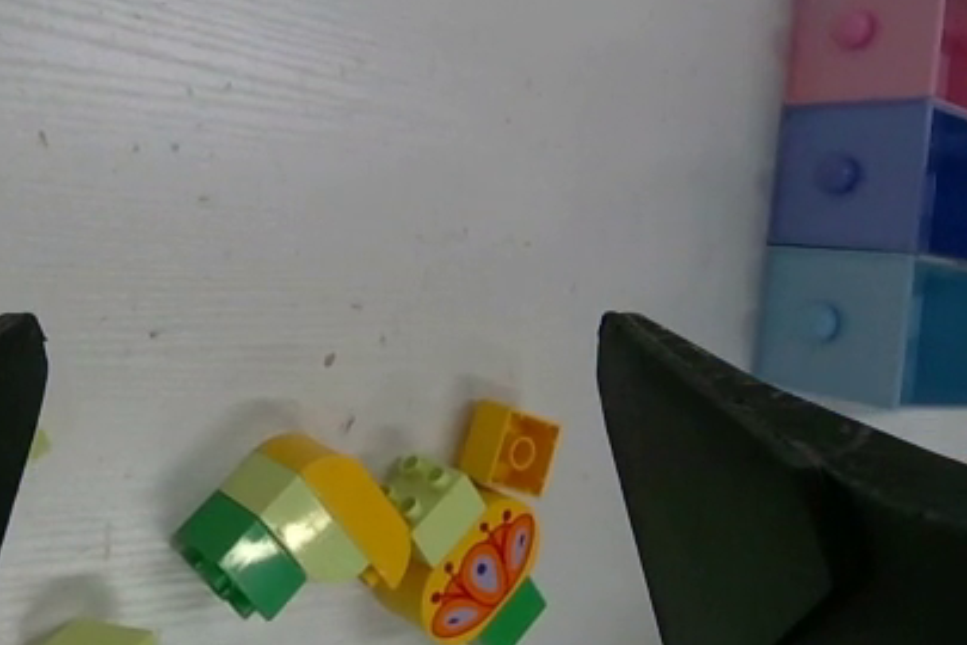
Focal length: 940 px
quick one: does the square green lego at <512, 624> move right or left to get to the small pale yellow-green single-stud brick at <266, 488>?
[a] right [b] left
[b]
In the camera image, is the square green lego at <512, 624> up or down from the small pale yellow-green single-stud brick at <266, 488>?
[a] up [b] down
[b]
